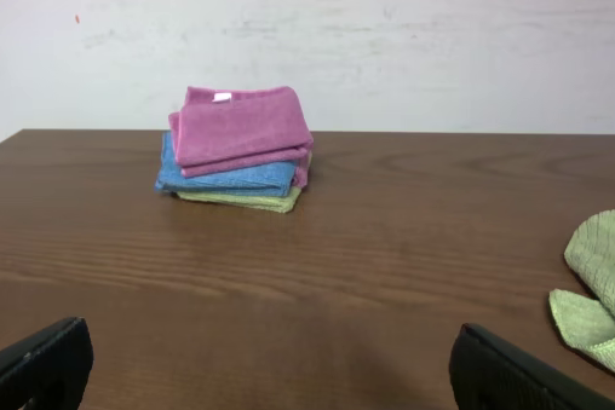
Query: How much more must the gripper move forward for its fingers to be level with the cloth at pixel column 605, row 325, in mm? A rough figure will do. Answer in JSON.
Result: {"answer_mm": 144}
Query: Sideways move to line up with the cloth at pixel column 605, row 325, please. Give it in mm. A rough figure will do. Answer in JSON. Count right as positive.
Result: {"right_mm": 246}
